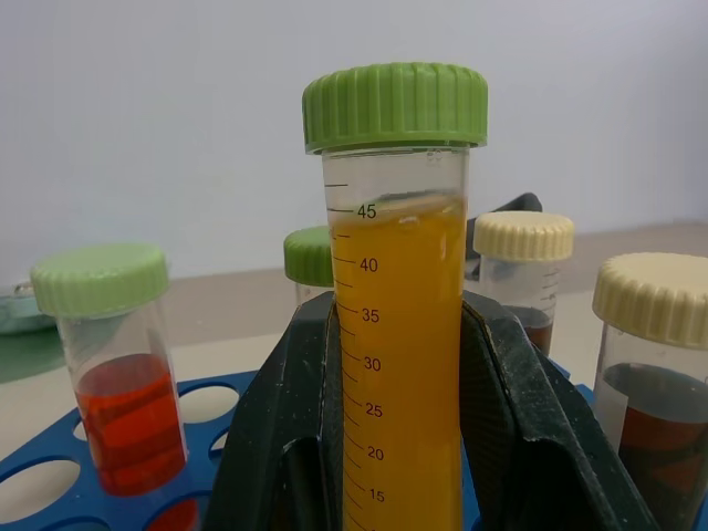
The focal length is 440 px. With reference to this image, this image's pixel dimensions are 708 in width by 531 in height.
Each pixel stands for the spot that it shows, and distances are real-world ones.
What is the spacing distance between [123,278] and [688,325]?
0.133m

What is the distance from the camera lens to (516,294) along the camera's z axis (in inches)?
6.18

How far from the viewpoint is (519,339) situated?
0.077 metres

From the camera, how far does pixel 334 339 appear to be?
0.085 m

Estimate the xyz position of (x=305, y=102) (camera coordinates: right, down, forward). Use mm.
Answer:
(-9, -30, 79)

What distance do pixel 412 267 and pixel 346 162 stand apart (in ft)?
0.072

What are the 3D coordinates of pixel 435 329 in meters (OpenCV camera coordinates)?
(0.015, 0.011, 0.081)

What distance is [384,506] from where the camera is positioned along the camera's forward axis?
9.3 cm

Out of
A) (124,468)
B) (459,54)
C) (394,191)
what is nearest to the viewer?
(394,191)

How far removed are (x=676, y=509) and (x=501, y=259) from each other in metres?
0.083

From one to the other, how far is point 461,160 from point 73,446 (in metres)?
0.159

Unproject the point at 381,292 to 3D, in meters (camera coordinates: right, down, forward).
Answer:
(0.005, 0.004, 0.080)

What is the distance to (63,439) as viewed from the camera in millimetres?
155

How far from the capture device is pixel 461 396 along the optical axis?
0.087 meters

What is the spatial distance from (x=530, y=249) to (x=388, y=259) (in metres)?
0.087

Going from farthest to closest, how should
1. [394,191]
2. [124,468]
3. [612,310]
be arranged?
1. [124,468]
2. [612,310]
3. [394,191]

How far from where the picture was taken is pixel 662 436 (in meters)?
0.102

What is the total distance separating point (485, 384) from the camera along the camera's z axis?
71 mm

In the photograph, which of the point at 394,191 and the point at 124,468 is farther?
the point at 124,468

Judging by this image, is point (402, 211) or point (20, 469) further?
point (20, 469)

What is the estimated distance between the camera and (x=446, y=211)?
7.8 cm

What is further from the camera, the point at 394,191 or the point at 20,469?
the point at 20,469

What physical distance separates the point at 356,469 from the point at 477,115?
0.246 ft
